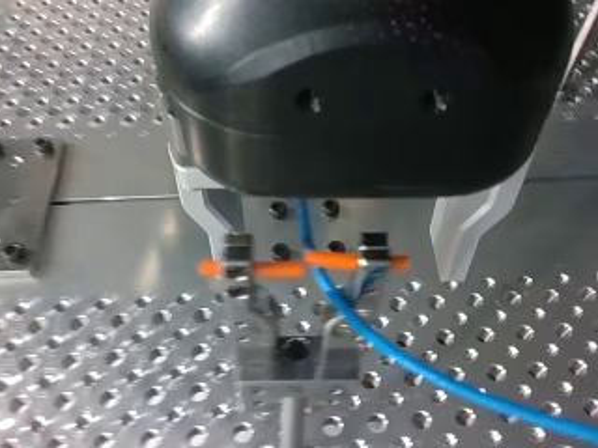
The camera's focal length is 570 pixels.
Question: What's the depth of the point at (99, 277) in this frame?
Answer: approximately 29.9 centimetres

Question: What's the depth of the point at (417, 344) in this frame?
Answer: approximately 27.8 centimetres

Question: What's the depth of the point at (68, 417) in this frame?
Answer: approximately 25.3 centimetres

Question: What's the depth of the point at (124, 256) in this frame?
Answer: approximately 30.7 centimetres

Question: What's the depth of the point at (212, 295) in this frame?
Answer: approximately 29.3 centimetres

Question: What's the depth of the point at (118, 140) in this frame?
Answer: approximately 36.2 centimetres

